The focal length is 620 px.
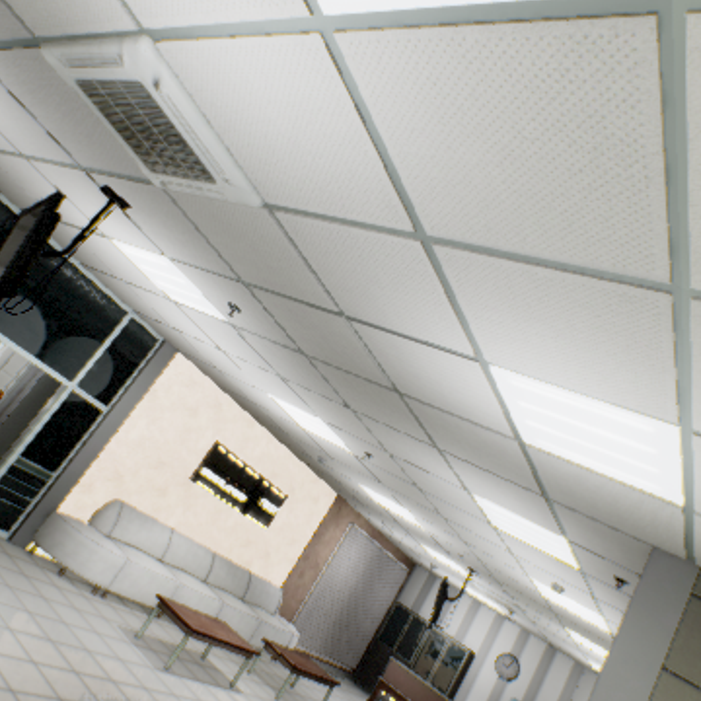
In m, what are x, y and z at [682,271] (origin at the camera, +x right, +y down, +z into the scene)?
(1.03, -0.25, 1.96)

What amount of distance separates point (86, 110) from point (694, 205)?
3.17m

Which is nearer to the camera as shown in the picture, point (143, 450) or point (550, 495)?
point (550, 495)

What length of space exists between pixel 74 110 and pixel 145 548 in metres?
7.52

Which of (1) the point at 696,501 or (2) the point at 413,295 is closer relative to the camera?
(2) the point at 413,295

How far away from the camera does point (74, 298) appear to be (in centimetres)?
788

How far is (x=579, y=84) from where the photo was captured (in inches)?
61.8

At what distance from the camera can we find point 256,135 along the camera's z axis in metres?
2.66

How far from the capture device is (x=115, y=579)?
8.45 meters

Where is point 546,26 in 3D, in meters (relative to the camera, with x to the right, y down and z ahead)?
(0.47, -0.78, 1.48)

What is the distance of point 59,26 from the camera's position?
281 centimetres

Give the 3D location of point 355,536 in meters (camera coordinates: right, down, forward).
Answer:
(0.09, 4.21, 14.40)

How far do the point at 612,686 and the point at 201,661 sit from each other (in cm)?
639

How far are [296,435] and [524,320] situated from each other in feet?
23.6

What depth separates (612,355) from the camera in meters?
2.59

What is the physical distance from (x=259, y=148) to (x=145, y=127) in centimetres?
76

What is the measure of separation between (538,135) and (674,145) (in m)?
0.36

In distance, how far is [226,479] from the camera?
10.8m

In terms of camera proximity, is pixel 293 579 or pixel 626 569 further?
pixel 293 579

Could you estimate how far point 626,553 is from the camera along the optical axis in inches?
195

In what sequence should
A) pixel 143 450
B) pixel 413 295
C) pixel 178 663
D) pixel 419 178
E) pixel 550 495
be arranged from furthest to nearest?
pixel 143 450, pixel 178 663, pixel 550 495, pixel 413 295, pixel 419 178

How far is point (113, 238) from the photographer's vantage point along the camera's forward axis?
18.7 feet

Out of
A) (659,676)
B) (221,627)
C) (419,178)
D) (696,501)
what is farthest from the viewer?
(221,627)
